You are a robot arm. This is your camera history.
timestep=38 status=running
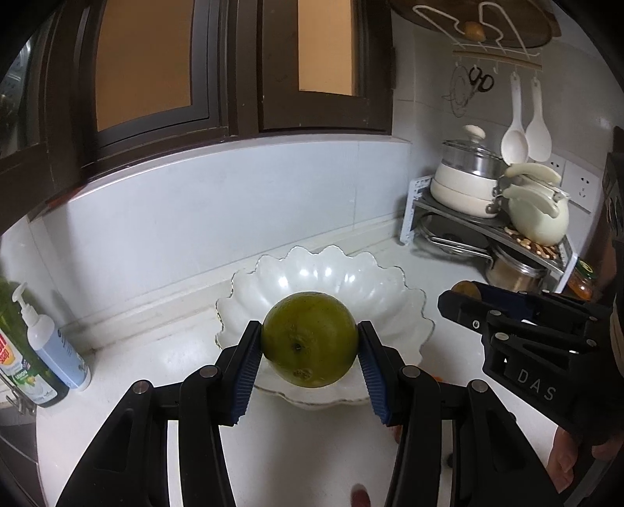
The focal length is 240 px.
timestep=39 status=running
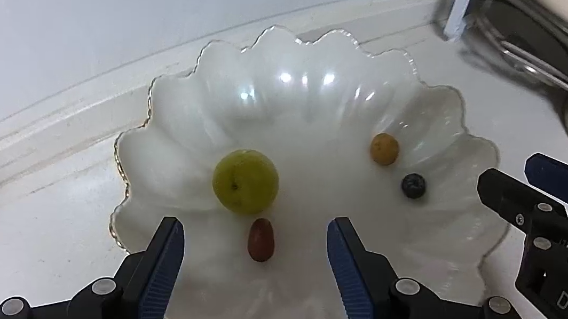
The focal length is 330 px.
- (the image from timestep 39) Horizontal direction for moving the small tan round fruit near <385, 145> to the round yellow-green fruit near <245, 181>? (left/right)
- Left.
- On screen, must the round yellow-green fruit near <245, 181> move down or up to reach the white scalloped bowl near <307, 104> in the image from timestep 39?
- Up.
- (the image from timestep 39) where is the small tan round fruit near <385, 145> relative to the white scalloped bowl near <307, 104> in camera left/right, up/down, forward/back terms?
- Right 61 mm / down 39 mm / back 43 mm.
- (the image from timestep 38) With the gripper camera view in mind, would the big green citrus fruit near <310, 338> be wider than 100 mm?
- No.
